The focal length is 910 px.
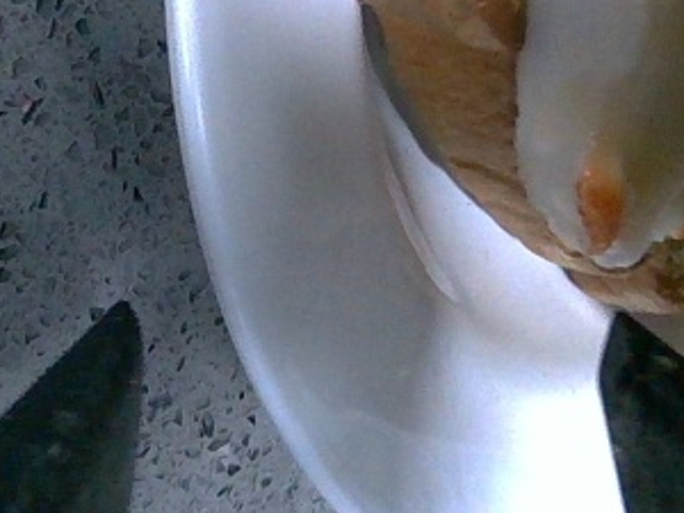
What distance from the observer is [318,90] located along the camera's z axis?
90mm

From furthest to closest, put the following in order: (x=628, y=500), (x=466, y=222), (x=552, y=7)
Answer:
1. (x=466, y=222)
2. (x=628, y=500)
3. (x=552, y=7)

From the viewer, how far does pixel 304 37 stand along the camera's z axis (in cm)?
8.6

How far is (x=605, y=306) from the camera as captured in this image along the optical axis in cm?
15.8

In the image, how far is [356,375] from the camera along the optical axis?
0.10 metres

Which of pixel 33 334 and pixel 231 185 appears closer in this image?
pixel 231 185

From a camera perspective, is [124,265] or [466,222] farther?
[466,222]

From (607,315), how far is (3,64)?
0.11 metres

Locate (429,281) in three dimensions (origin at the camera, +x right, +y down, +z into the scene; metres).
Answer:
(0.011, 0.003, 0.123)

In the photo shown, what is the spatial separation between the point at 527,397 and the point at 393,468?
1.51 inches

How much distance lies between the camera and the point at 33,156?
9.8 centimetres

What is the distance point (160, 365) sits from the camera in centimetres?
11.8

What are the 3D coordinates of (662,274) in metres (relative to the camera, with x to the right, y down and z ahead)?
(0.041, 0.002, 0.122)

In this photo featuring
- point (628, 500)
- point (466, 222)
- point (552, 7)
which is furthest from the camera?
point (466, 222)

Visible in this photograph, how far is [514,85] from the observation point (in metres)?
0.09

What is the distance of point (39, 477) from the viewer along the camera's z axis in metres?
0.07

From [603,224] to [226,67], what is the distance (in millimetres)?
41

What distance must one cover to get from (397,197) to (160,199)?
29 millimetres

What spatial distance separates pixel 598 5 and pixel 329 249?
3.8cm

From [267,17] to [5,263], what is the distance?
0.139 feet

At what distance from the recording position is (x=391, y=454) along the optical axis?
108 millimetres

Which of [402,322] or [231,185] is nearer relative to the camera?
[231,185]

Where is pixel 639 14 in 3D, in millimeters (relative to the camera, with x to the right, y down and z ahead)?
(23, -19, 71)
